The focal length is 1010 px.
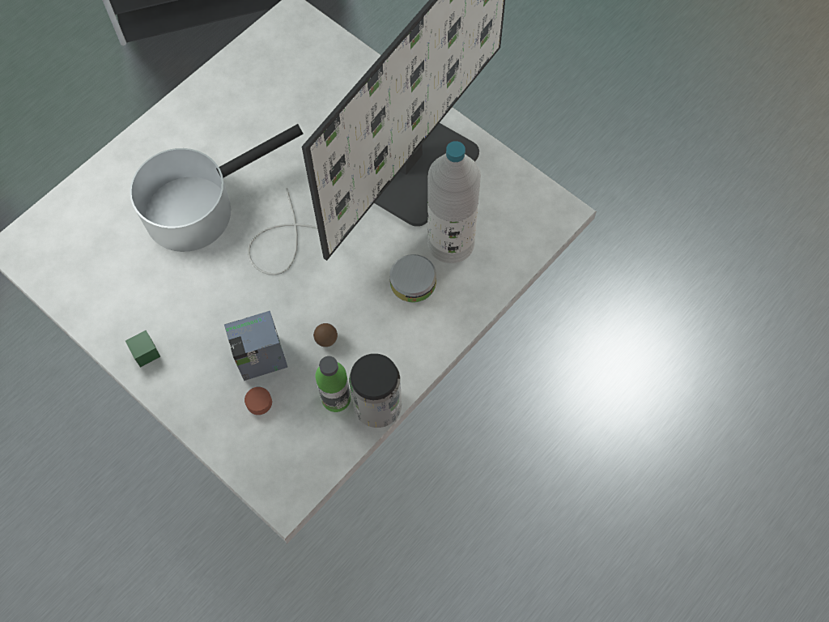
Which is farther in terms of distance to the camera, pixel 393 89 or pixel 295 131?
pixel 295 131

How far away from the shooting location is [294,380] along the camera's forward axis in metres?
1.79

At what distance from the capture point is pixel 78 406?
2749mm

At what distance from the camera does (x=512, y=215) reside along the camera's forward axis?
1921 mm

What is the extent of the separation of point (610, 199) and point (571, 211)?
1128 mm

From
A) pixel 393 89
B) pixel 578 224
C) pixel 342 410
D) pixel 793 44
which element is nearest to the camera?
pixel 393 89

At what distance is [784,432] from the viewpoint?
270.0 cm

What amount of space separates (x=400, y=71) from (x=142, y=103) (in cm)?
176.8

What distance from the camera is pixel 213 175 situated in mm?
1922

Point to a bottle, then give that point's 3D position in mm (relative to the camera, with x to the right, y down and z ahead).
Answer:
(452, 205), at (64, -176, 1689)

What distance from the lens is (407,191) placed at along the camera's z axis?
193.4cm

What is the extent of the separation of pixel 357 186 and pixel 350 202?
0.03 m

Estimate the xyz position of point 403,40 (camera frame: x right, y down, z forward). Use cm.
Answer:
(-1.7, -42.0, 157.4)

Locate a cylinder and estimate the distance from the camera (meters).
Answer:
(258, 401), 1.748 meters

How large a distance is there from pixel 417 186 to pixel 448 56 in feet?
0.89

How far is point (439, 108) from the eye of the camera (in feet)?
6.17

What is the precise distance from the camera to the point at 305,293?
185.7 cm

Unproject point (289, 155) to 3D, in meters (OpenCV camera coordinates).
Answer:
(-0.245, -0.304, 1.982)

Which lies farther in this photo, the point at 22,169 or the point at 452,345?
the point at 22,169
